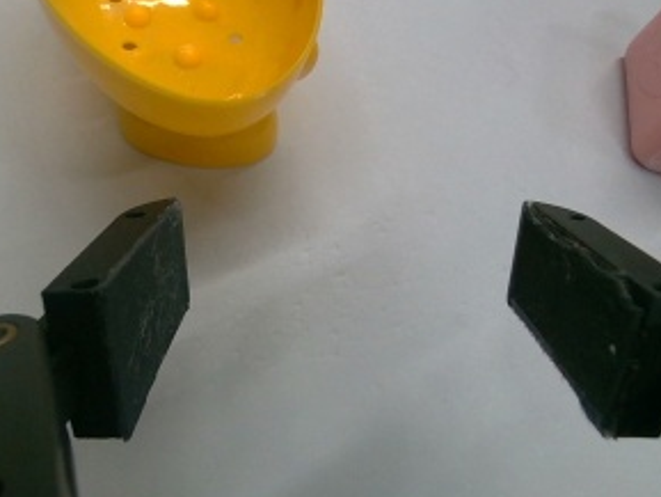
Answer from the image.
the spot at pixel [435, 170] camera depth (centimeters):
17.8
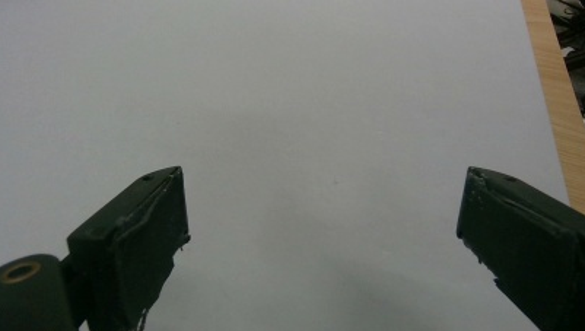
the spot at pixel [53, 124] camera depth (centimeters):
17.0
